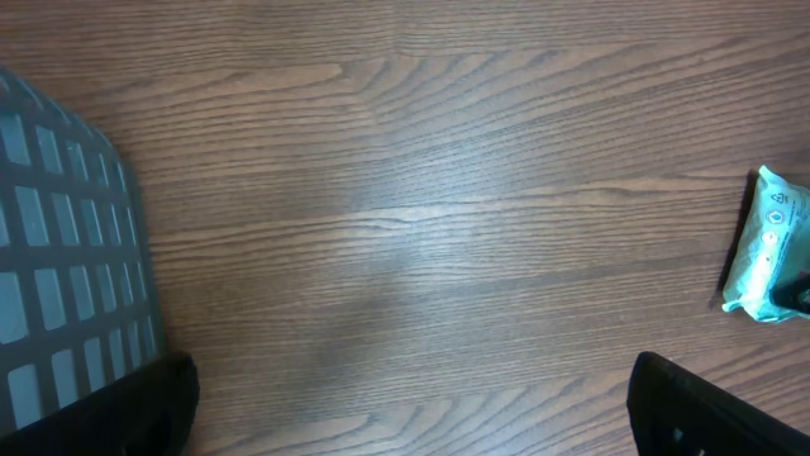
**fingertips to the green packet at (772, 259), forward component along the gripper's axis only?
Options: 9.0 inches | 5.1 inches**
9.0 inches

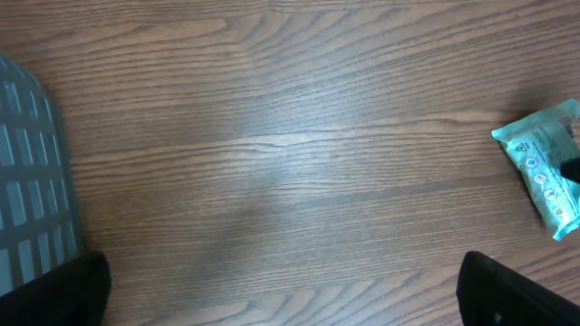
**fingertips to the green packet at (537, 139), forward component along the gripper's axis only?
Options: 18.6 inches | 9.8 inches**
9.8 inches

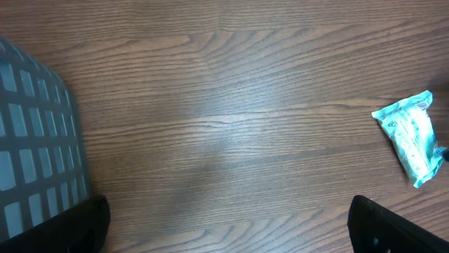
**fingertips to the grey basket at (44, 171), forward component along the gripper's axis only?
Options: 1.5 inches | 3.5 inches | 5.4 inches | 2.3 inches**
3.5 inches

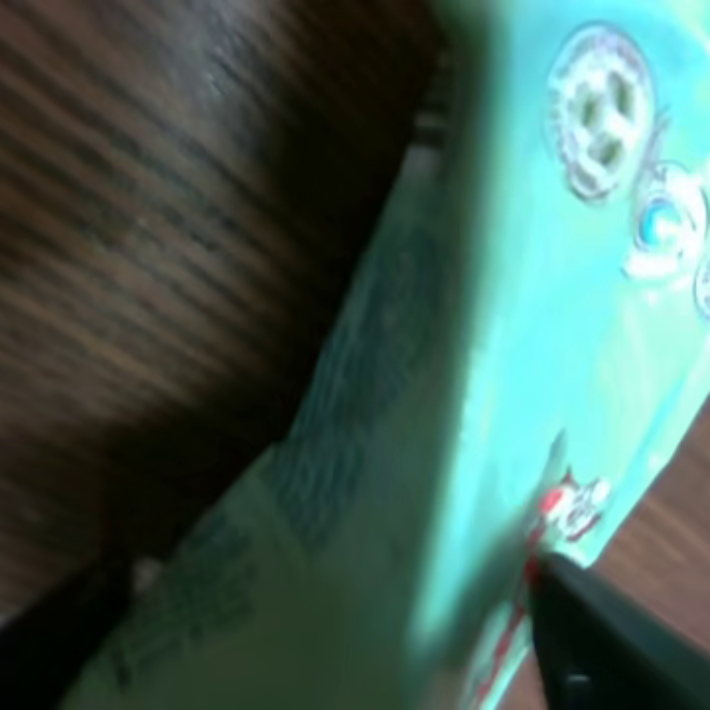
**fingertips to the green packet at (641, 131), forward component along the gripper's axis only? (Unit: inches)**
0.7 inches.

